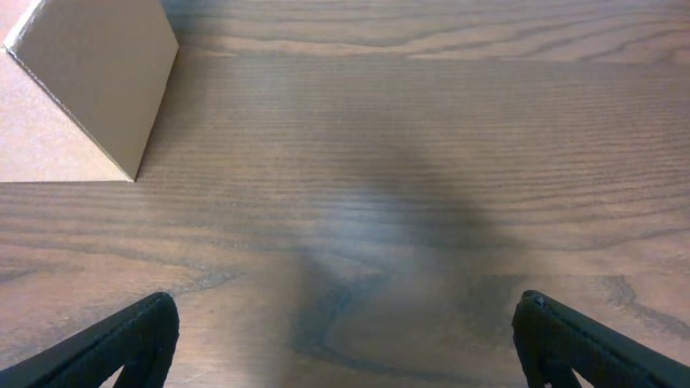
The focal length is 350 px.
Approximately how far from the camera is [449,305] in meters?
0.185

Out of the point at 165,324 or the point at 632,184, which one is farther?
the point at 632,184

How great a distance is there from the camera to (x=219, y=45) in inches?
11.28

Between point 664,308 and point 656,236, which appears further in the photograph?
point 656,236

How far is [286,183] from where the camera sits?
0.221 m

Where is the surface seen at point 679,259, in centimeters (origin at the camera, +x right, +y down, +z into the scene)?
(19.5, 3.8, 20.0)

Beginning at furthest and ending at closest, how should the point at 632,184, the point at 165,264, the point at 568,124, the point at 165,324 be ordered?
1. the point at 568,124
2. the point at 632,184
3. the point at 165,264
4. the point at 165,324

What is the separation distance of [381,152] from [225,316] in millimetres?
136

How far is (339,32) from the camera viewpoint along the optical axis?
0.973ft

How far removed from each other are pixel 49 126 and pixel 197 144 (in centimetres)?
8.0

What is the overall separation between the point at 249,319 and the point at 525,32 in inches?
12.43

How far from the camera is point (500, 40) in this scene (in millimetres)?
296

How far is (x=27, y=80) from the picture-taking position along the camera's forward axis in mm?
146

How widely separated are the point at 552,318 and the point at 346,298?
0.393 ft

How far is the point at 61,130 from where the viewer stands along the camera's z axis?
0.577 ft

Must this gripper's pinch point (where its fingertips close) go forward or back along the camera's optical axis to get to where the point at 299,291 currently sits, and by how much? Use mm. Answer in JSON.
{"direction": "forward", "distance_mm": 92}

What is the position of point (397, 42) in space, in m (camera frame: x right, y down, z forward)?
(0.046, -0.126, 0.292)

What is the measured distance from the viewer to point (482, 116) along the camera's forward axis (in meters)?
0.252

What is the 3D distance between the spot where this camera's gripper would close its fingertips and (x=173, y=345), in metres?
0.047

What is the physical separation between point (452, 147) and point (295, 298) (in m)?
0.142

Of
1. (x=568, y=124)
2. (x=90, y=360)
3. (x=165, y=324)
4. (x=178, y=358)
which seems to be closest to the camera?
(x=90, y=360)

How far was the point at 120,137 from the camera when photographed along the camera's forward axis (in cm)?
20.5

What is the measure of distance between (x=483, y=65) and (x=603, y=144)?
104mm

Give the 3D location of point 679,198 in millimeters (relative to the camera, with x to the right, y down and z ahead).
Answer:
(214, 4, 220)

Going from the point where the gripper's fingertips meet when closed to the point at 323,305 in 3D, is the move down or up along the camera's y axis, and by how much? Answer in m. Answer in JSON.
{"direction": "down", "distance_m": 0.025}

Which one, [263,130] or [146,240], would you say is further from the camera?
[263,130]

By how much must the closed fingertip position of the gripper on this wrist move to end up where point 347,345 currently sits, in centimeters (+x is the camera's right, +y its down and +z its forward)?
(0.3, 4.2, 8.0)
